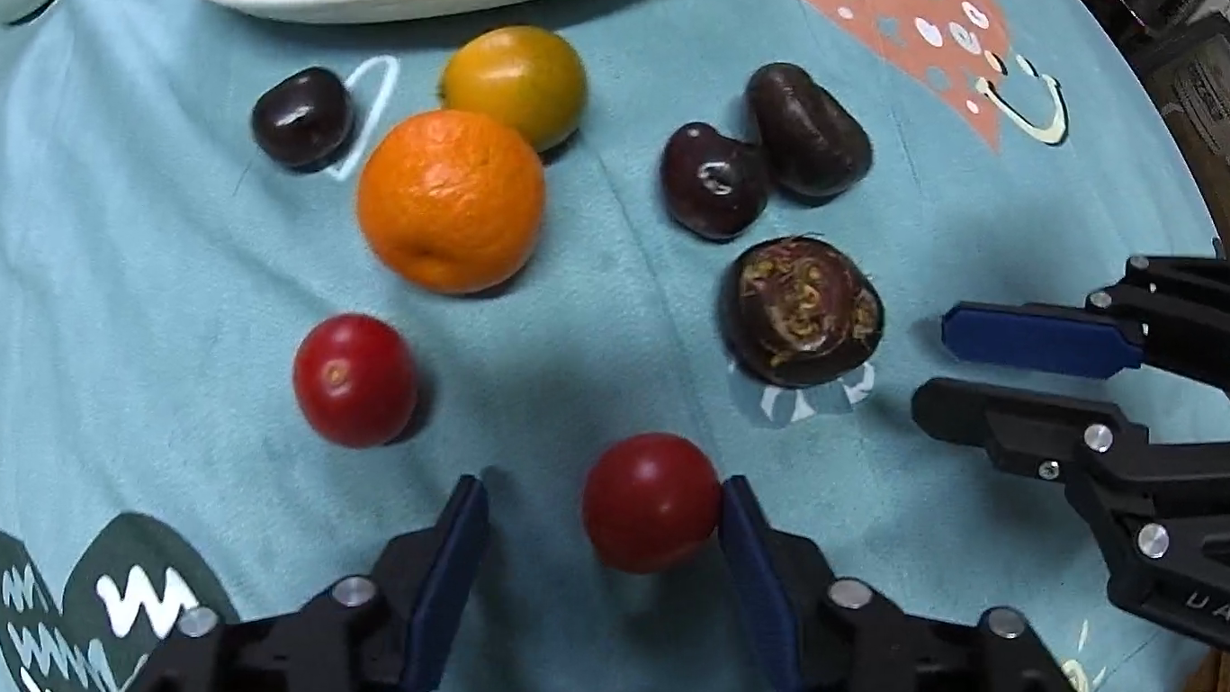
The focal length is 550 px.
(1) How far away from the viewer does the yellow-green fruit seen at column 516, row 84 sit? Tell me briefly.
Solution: Close to 5 in.
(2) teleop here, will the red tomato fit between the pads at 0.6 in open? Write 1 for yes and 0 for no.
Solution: 0
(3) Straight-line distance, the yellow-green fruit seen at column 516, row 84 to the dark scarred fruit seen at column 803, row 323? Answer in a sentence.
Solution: They're about 4 in apart.
